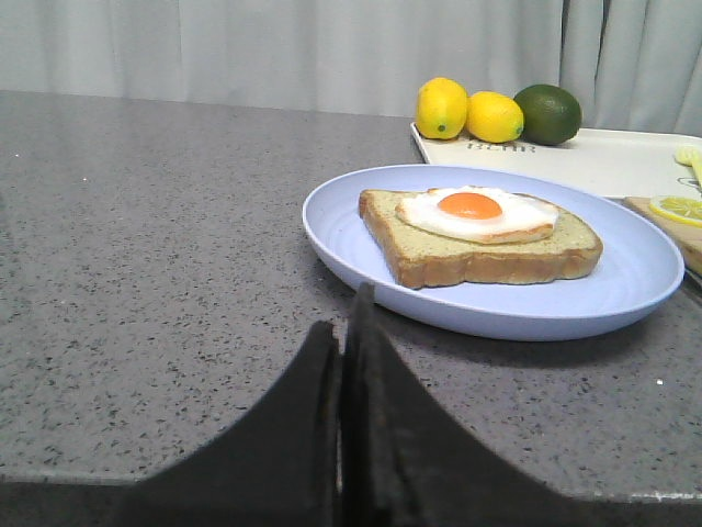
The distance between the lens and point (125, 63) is 736 mm.
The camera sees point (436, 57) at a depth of 740 mm.
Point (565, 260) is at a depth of 320 mm.
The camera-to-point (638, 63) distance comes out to 757 mm.
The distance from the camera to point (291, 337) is 265 mm.
